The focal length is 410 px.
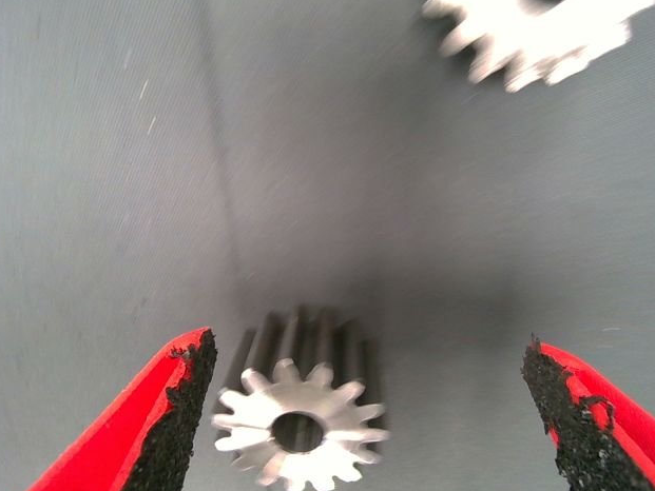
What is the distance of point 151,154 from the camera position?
119mm

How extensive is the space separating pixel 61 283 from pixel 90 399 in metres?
0.051

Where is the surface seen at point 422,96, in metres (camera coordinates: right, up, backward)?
(0.025, 0.039, -0.107)

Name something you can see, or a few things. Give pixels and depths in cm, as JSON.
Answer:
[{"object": "free smaller gear", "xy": [300, 426], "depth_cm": 11.7}, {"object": "larger gear", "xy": [538, 32], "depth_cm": 8.0}]

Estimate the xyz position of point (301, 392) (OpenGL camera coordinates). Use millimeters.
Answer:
(-7, -39, -108)

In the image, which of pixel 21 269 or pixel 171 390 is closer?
pixel 171 390

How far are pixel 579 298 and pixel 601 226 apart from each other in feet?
0.081

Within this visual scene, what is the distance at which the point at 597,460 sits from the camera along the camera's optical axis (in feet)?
0.222

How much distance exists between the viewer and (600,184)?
0.372 ft

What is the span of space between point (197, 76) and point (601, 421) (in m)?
0.118

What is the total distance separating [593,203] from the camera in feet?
0.379

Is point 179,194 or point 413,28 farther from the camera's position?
point 179,194

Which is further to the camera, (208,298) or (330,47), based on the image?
(208,298)

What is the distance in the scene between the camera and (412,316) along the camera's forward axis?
134mm

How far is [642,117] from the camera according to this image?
0.106 metres

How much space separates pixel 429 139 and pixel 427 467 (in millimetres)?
129

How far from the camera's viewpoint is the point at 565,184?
4.49 inches

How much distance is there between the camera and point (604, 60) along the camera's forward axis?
3.99 inches
